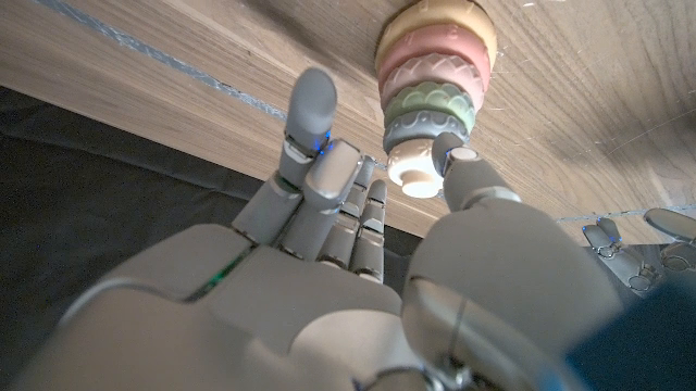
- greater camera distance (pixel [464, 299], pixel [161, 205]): pixel [161, 205]
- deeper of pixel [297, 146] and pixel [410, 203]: pixel [410, 203]
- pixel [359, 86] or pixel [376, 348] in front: pixel [376, 348]
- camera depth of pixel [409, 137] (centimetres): 15.9
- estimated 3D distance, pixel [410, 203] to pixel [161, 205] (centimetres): 47.5
